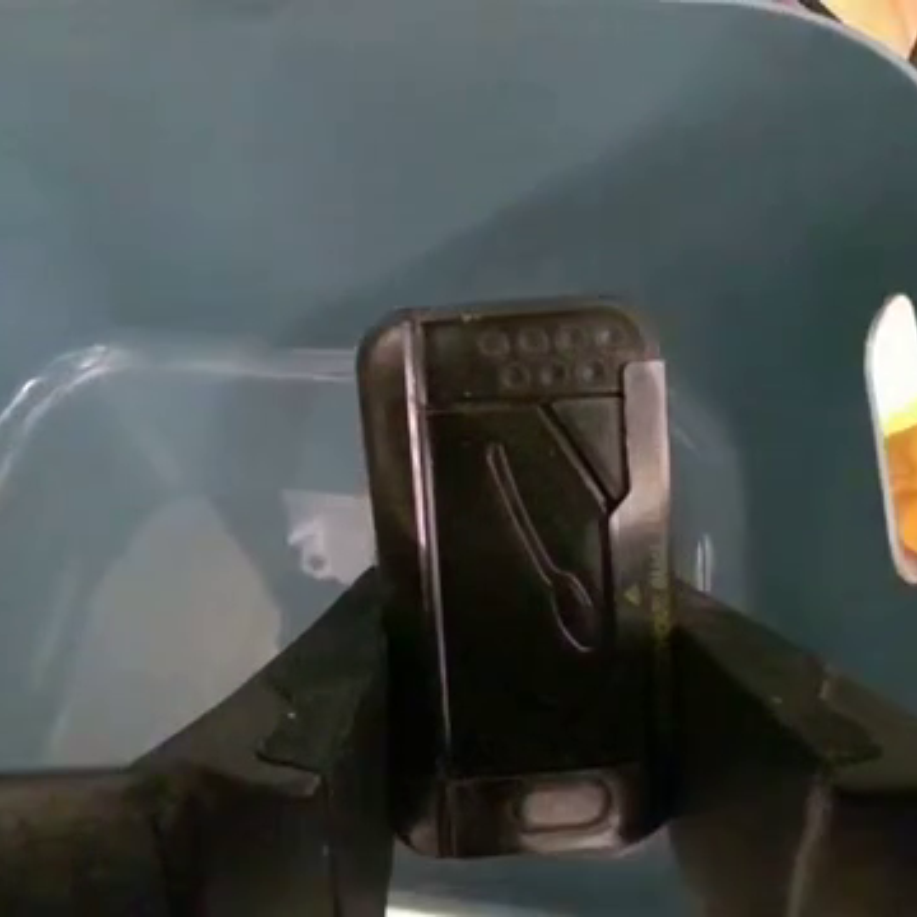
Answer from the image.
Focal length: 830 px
To grasp the flat dark tin seen at column 510, row 533, the gripper must open about 2.8 cm.
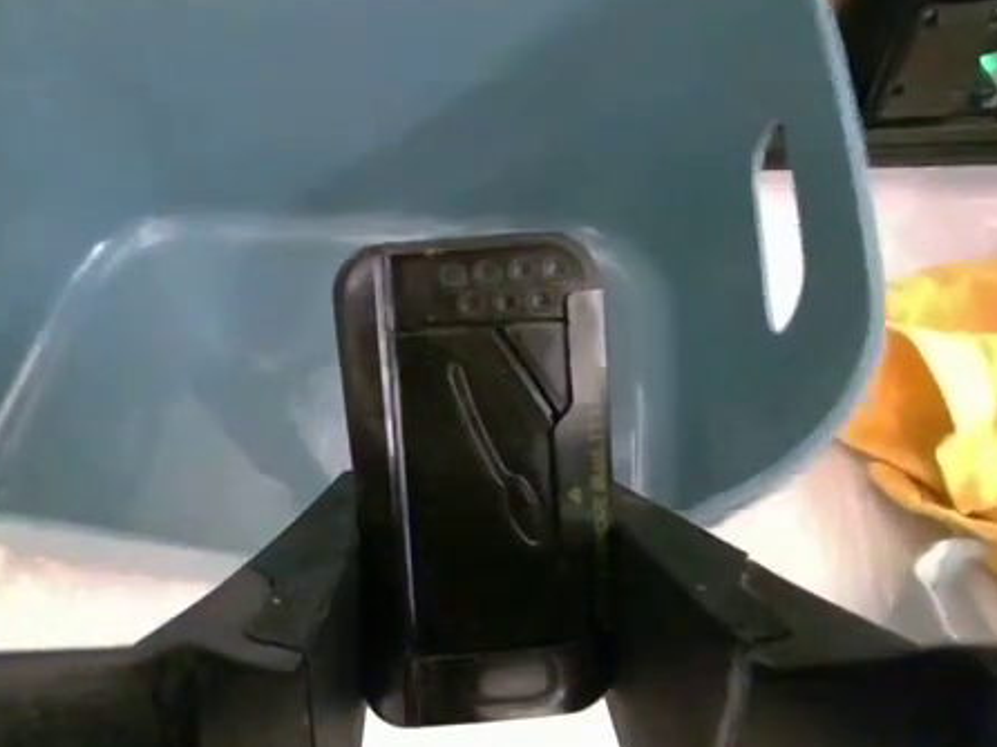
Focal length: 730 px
To grasp the flat black tin seen at column 475, row 477, the gripper must open about 2.8 cm.
